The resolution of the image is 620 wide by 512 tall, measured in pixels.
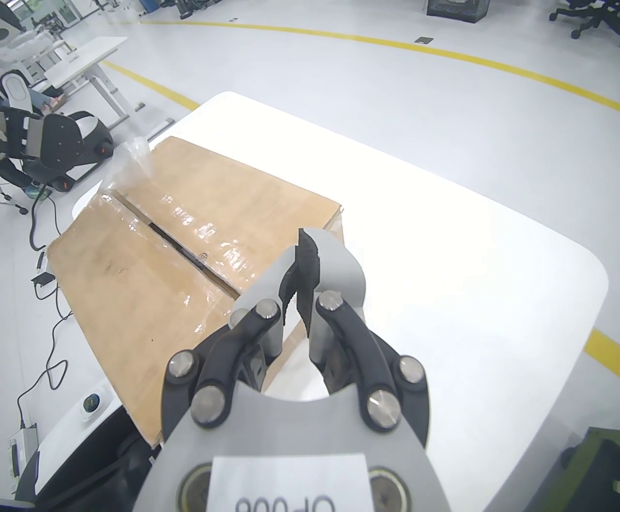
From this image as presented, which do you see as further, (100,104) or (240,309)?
(100,104)

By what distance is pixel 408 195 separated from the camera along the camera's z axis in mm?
390

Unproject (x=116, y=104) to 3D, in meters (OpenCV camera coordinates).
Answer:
(-1.801, -1.448, 2.208)

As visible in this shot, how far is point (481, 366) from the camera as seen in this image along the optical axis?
0.258 m

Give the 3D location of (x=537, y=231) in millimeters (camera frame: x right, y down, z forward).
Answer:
(350, -26, 309)

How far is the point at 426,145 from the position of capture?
1235 millimetres

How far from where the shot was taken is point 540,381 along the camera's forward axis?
0.235 metres

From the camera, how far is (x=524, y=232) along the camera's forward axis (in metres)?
0.314

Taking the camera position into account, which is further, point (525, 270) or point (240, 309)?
point (525, 270)

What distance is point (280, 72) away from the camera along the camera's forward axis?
1973mm

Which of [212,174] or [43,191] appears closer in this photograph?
[212,174]

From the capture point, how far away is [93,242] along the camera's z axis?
27.4cm

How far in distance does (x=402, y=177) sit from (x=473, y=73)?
1.775 meters

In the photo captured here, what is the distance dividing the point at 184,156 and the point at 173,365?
0.315m

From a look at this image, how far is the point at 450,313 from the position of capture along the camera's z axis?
0.293m

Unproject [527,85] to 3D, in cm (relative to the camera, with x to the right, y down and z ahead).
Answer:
(144.8, -103.3, 127.5)

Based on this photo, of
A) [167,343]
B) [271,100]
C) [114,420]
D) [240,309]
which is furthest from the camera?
[271,100]

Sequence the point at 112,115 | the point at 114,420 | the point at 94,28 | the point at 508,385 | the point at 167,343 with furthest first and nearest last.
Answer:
the point at 94,28 > the point at 112,115 > the point at 114,420 > the point at 508,385 > the point at 167,343

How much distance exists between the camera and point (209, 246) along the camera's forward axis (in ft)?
0.726

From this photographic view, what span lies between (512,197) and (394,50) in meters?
1.582

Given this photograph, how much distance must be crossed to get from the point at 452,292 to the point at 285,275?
11.67 inches

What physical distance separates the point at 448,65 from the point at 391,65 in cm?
40.1

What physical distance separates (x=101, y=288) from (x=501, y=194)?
140.8cm
